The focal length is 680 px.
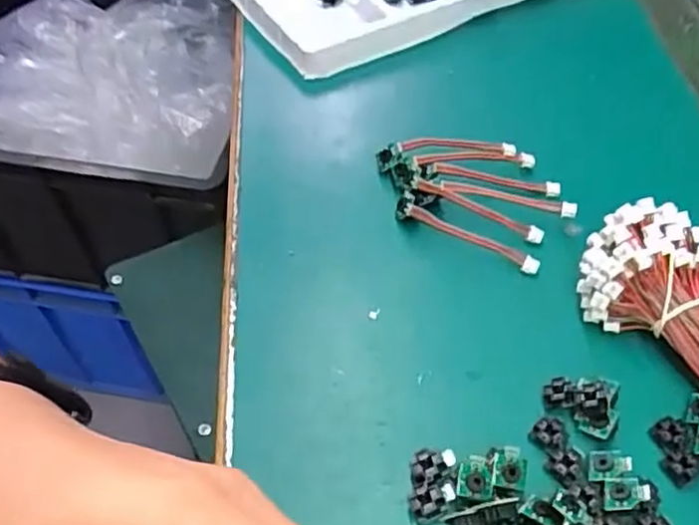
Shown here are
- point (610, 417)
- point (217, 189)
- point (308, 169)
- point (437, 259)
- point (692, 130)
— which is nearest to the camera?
point (610, 417)

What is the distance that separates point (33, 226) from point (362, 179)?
0.571 meters

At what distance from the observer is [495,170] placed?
15.83 inches

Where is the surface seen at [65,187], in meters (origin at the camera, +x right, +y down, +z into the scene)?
(-0.310, -0.078, 0.782)

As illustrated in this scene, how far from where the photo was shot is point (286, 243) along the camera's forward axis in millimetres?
376

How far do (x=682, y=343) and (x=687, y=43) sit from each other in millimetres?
294

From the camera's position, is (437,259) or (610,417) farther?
(437,259)

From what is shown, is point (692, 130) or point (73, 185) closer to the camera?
point (692, 130)

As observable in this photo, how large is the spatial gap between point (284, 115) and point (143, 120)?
42.3cm

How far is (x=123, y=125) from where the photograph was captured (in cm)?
83.1

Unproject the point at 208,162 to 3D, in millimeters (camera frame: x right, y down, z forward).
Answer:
(-149, -102, 755)

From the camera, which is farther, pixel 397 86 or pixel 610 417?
pixel 397 86

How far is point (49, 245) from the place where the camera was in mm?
853

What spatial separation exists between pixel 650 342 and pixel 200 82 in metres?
0.719

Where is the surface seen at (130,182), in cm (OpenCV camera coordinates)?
(-23.4, -8.2, 76.5)

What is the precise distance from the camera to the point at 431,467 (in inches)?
11.09

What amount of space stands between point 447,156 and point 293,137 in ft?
0.330

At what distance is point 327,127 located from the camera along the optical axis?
1.469 ft

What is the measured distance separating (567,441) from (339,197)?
188 mm

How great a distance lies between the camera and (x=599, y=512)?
26.6 cm

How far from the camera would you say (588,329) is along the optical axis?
337 mm

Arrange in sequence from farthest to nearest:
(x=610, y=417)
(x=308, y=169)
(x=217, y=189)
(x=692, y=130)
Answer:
1. (x=217, y=189)
2. (x=692, y=130)
3. (x=308, y=169)
4. (x=610, y=417)

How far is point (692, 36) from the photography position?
50.9 cm
